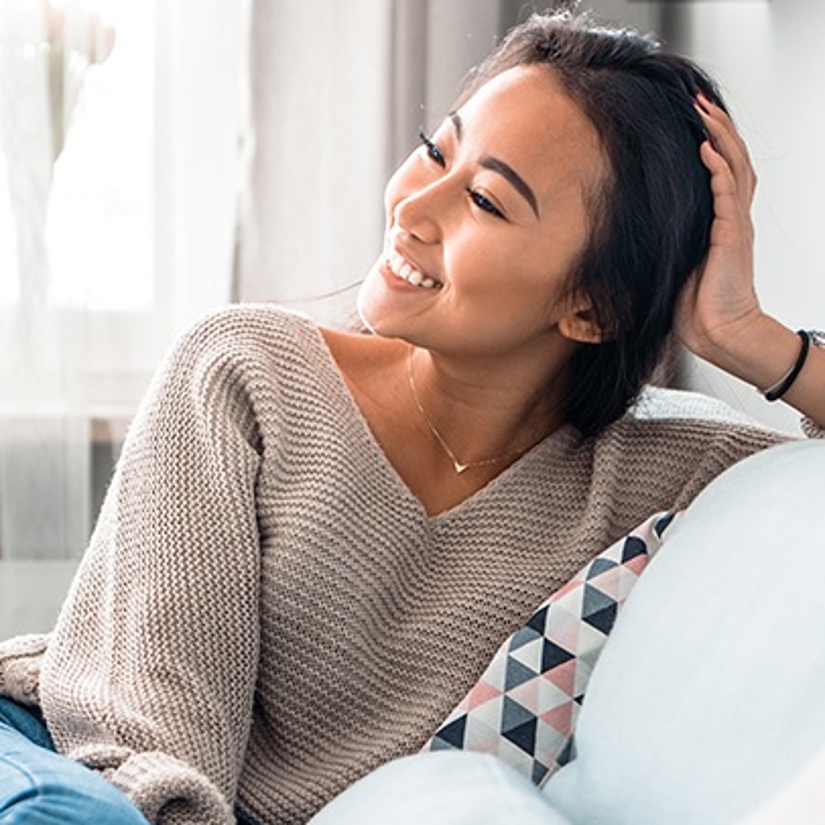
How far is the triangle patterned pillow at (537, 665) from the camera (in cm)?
145.4
